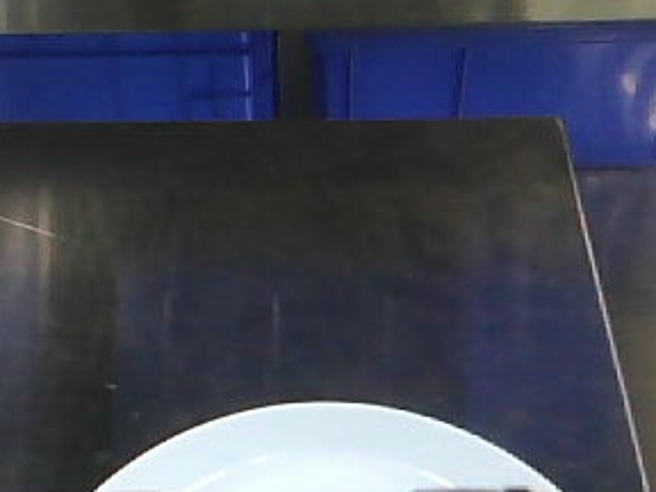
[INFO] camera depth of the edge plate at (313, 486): 0.360 m
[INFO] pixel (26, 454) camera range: 0.371 m
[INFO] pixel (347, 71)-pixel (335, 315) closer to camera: pixel (335, 315)
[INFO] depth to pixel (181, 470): 0.351 m
